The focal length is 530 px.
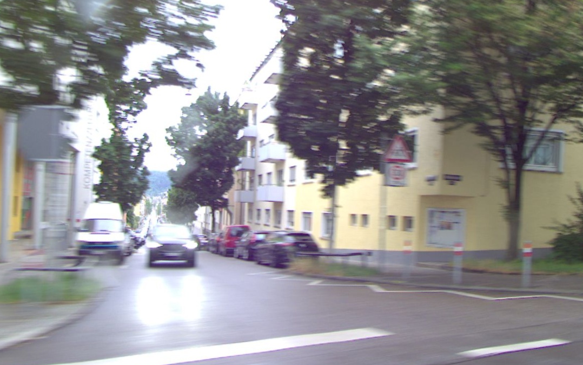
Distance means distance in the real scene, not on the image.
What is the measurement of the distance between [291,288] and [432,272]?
15.8 ft

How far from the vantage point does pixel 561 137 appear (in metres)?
18.5

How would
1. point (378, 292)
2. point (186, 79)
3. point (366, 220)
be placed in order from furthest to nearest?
point (366, 220) → point (186, 79) → point (378, 292)

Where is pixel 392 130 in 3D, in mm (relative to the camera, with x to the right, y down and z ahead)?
(3138, -1553, 16959)

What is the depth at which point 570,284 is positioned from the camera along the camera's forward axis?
11.4 metres

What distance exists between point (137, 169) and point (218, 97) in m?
12.7

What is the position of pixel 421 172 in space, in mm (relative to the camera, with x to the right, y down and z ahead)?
(4339, -307, 18265)

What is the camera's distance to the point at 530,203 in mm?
18187

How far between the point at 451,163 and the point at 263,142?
22.9 meters

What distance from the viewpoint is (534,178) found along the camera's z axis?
18276 mm

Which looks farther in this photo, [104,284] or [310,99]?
[310,99]

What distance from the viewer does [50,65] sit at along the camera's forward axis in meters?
10.8

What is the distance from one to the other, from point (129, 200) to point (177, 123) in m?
11.6

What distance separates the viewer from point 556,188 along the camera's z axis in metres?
18.4

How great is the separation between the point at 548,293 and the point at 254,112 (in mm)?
41070

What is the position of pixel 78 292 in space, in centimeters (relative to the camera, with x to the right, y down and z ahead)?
(-380, 189, 919)

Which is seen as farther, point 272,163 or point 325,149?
point 272,163

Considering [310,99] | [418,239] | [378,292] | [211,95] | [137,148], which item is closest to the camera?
[378,292]

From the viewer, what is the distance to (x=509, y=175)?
18.0 meters

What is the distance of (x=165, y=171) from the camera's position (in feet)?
153

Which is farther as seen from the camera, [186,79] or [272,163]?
[272,163]

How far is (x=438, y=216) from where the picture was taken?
1822 centimetres

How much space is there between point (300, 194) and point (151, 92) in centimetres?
2067
